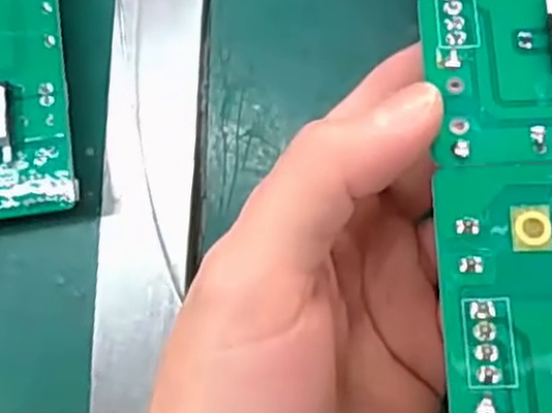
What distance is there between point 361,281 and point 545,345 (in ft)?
0.194

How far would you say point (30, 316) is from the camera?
264 millimetres

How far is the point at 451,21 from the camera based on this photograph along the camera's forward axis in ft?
0.540

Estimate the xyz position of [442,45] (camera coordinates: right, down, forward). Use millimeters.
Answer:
(37, -35, 162)

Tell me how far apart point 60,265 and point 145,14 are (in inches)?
3.50

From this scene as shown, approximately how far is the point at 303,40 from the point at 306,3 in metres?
0.013

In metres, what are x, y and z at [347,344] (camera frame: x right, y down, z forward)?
(0.018, 0.033, 0.185)

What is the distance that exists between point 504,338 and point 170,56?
15.8 cm

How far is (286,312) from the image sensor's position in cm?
14.7

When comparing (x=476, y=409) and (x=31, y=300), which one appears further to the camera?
(x=31, y=300)

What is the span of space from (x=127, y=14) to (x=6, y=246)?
0.089 metres

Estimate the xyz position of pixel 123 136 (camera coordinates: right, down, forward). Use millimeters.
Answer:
(-51, -24, 257)

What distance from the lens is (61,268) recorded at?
0.855 ft

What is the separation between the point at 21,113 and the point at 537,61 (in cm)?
16.0

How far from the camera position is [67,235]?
26.0 centimetres

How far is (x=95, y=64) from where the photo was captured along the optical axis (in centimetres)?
25.2

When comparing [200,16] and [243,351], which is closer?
[243,351]

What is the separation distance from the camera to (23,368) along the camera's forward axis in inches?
10.37

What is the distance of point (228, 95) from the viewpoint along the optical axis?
0.836ft

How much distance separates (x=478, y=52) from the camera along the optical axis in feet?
0.529
